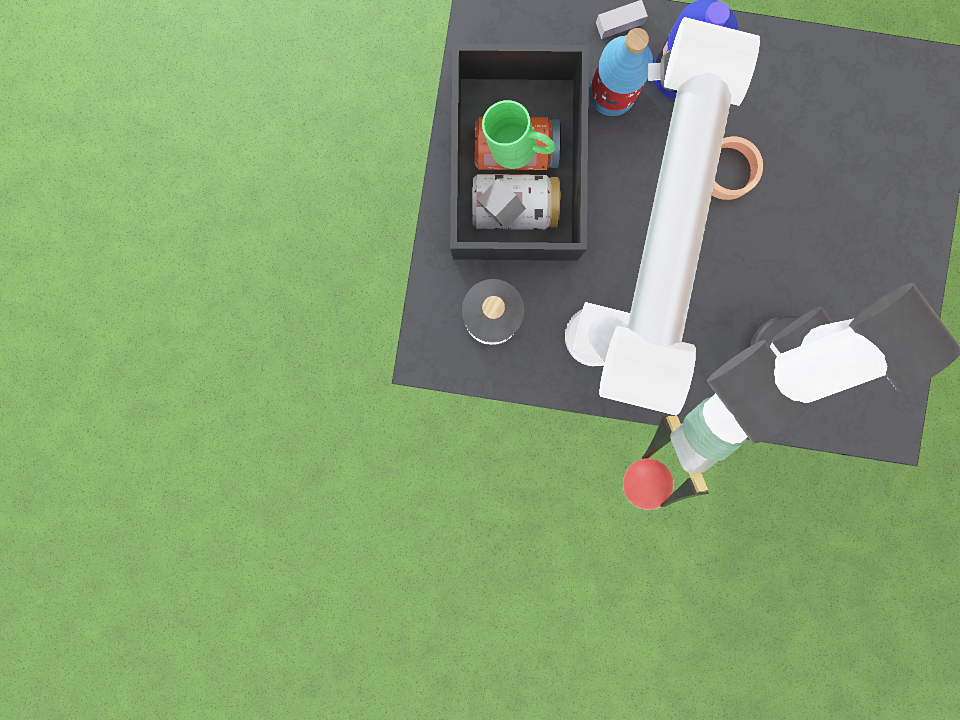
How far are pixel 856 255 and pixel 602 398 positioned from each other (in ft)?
1.539

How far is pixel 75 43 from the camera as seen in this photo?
255.7cm

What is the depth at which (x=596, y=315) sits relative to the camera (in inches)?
65.25

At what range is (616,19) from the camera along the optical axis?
1820 millimetres

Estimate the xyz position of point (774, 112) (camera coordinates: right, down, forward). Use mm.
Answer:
(474, -399, 1861)

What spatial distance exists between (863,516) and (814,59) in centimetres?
111.5

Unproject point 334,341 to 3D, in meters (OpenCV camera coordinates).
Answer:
(-0.321, -0.041, 2.550)

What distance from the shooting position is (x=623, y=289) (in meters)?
1.859

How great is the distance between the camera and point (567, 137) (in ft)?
6.097

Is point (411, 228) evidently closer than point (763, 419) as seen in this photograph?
No

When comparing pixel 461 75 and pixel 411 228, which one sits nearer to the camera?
pixel 461 75

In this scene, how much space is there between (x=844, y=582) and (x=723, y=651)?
0.306 m

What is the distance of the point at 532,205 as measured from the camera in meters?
1.774

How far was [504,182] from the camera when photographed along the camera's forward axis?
1781 millimetres

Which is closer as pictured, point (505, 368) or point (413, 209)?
point (505, 368)

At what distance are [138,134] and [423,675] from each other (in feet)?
4.428

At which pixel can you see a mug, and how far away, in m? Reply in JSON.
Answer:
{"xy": [509, 129], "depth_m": 1.772}

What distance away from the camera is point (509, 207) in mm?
1722

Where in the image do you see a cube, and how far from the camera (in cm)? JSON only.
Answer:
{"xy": [501, 203], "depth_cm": 171.7}
